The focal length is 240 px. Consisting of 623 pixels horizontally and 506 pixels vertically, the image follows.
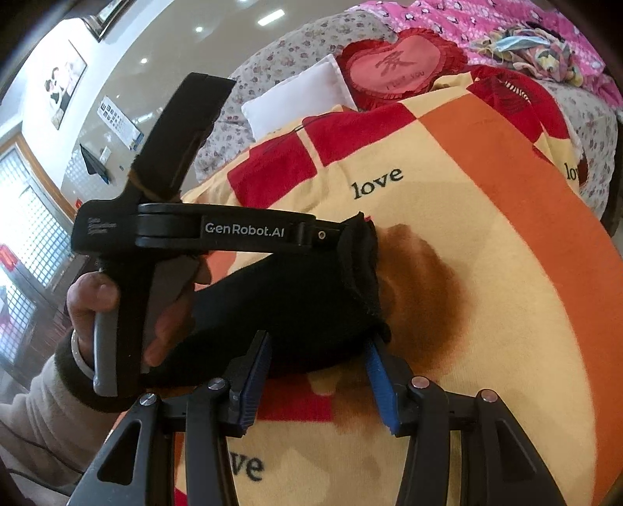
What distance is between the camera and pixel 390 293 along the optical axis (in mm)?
141

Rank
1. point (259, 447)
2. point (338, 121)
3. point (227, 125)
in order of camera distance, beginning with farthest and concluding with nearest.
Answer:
point (227, 125), point (338, 121), point (259, 447)

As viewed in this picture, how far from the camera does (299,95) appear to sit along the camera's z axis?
2.096 feet

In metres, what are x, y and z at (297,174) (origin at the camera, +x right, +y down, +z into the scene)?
(-0.019, -0.126, 0.281)

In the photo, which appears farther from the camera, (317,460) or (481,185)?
(481,185)

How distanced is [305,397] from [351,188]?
19.9 centimetres

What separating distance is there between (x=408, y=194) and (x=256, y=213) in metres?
0.142

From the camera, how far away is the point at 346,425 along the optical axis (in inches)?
4.07

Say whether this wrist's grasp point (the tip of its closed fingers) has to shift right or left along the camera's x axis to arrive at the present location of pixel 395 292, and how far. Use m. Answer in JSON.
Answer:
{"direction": "right", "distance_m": 0.049}

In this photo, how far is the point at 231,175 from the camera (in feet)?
1.080

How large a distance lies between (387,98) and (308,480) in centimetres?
84.8

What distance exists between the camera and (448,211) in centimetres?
14.7

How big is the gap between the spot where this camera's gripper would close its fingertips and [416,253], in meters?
0.086

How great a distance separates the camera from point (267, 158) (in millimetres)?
298

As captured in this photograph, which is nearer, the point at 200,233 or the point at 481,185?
the point at 200,233

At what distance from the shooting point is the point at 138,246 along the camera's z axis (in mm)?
84

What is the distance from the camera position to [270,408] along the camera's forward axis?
132 mm

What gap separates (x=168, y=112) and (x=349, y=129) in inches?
8.59

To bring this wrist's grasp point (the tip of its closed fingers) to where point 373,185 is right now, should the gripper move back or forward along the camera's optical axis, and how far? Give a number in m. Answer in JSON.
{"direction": "forward", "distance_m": 0.090}

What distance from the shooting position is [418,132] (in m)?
0.201

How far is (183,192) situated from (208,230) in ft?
5.447

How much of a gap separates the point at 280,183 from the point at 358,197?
0.401ft

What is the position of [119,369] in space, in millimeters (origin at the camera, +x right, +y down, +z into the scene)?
(-123, 60, 107)

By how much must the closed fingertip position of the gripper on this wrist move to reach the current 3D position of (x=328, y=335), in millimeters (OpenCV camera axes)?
(7, -5, -6)

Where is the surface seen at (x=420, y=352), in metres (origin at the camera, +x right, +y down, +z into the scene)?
(0.054, 0.038, 0.109)

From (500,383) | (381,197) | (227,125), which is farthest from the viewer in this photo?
(227,125)

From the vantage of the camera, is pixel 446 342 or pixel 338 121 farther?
pixel 338 121
